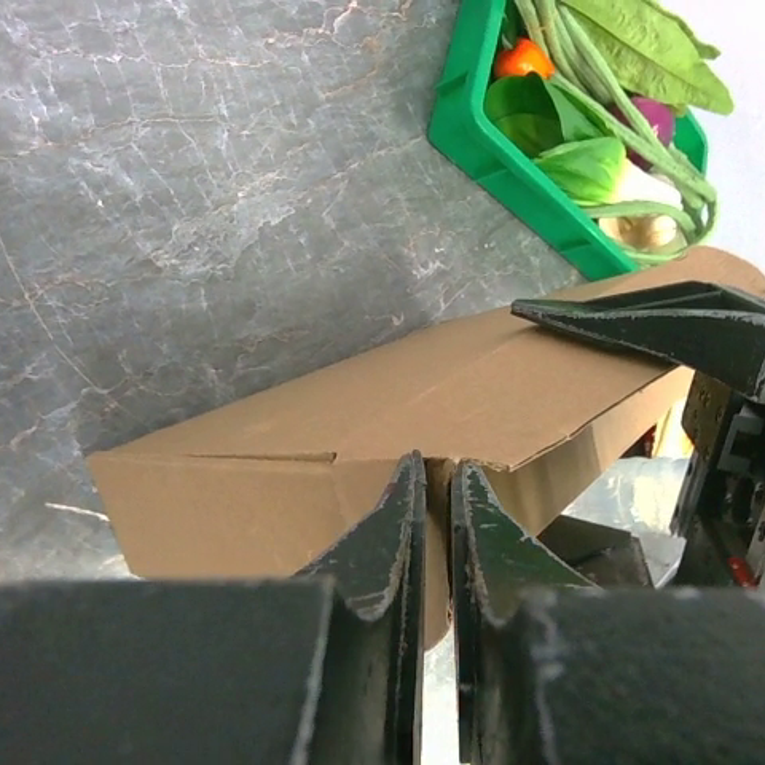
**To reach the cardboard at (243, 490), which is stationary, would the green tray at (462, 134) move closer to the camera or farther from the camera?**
closer

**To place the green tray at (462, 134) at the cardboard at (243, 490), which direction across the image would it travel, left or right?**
left

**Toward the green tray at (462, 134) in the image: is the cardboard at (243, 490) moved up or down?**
up

